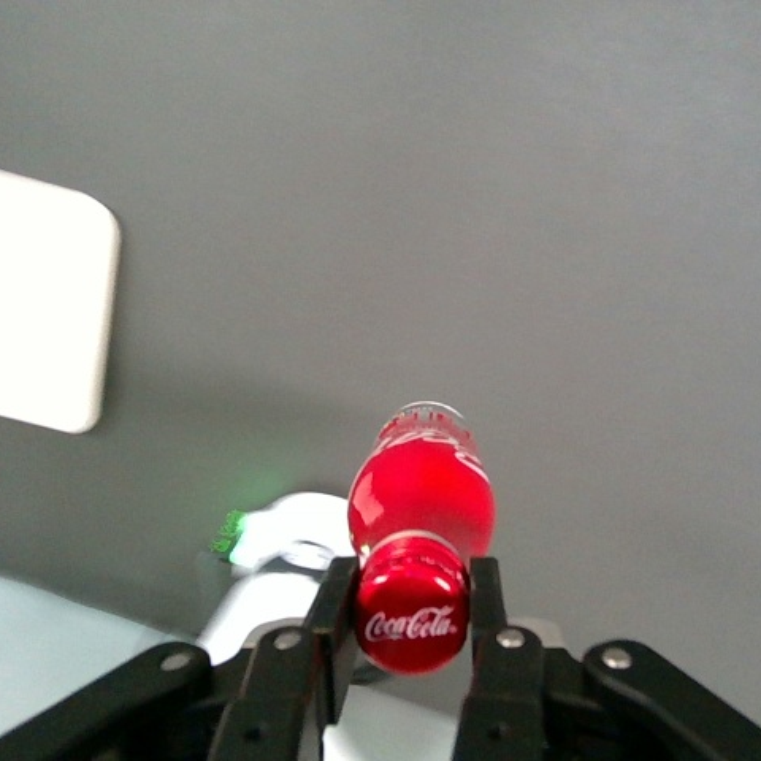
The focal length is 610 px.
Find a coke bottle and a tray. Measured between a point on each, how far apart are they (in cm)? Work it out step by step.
Coke bottle: pixel (419, 504), depth ≈ 18.2 cm
Tray: pixel (10, 303), depth ≈ 67.2 cm
Gap across the image ≈ 49.1 cm
Depth gap = 67.2 - 18.2 = 49.0 cm
Straight-line distance = √(gap across the image² + depth gap²) = √(49.1² + 49.0²) = 69.4 cm
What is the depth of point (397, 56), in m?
0.588
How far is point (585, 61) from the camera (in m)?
0.581
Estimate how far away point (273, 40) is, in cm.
58.9
